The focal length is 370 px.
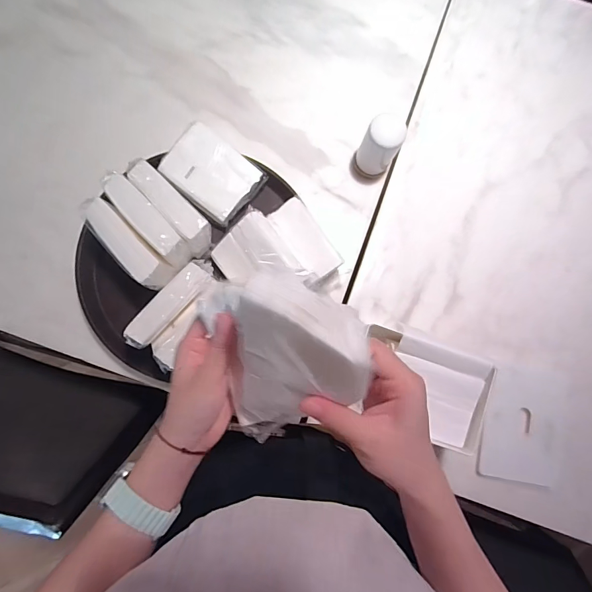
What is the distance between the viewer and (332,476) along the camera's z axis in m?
0.356

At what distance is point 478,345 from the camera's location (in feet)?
1.864

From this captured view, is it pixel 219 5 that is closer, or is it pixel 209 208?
pixel 209 208

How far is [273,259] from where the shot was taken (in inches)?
19.70

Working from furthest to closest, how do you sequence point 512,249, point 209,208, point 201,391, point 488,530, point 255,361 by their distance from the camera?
point 488,530 → point 512,249 → point 209,208 → point 201,391 → point 255,361

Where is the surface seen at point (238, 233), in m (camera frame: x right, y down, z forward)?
(-0.078, -0.085, 0.509)

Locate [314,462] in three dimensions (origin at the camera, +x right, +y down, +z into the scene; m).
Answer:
(0.019, 0.164, 0.368)

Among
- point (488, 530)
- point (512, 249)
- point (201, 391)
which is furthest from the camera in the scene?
point (488, 530)

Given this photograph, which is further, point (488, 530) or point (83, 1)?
point (488, 530)

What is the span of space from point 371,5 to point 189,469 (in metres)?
0.740

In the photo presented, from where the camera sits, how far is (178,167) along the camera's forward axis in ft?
1.731

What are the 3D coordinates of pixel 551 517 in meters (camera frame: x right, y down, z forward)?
(0.371, 0.322, 0.544)

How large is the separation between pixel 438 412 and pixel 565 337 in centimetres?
26.7

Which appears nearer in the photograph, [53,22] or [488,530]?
[53,22]

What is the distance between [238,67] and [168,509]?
63.3 centimetres

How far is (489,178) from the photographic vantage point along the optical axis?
614 mm

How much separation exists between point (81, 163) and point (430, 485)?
59.5 centimetres

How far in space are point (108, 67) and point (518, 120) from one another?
67.6 cm

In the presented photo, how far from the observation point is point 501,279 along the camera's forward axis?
1.928 ft

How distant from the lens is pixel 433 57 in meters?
0.633

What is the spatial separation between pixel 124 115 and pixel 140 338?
1.180 ft

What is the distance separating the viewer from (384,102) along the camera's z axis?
61.9cm

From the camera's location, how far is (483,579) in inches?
10.85
